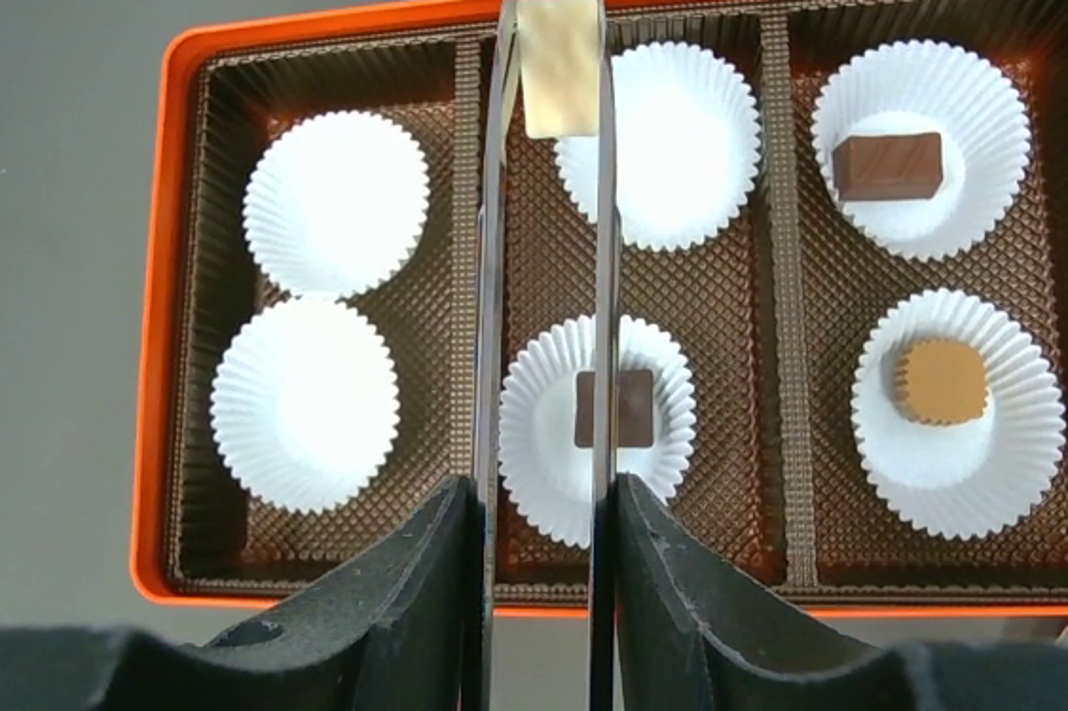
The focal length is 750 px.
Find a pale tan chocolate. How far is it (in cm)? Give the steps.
Pixel: (562, 63)
Opposite edges: (520, 69), (598, 64)
Span in the image = √((598 - 520)² + (69 - 64)²) = 78 px
Physical span ≈ 1.5 cm
Distance from the camera = focal length × physical span / span in the image = 750 × 1.5 / 78 = 14.4 cm
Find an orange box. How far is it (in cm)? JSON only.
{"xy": [154, 309], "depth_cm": 24.9}
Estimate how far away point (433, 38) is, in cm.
25.8
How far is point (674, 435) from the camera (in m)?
0.244
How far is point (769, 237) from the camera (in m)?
0.239
